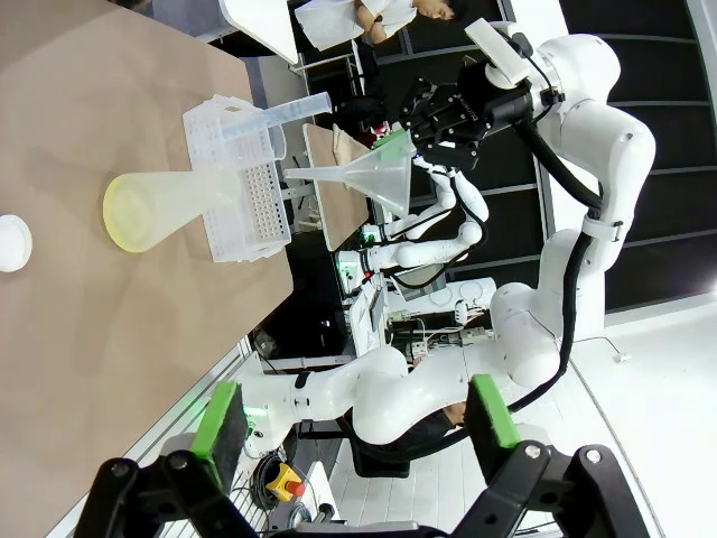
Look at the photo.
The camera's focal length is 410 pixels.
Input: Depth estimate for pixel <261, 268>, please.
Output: 85.1 centimeters
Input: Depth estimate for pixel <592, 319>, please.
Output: 459.2 centimeters
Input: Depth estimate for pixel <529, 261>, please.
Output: 486.0 centimeters
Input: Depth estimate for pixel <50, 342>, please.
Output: 32.3 centimeters
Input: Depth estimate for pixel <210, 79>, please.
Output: 71.4 centimeters
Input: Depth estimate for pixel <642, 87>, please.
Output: 376.2 centimeters
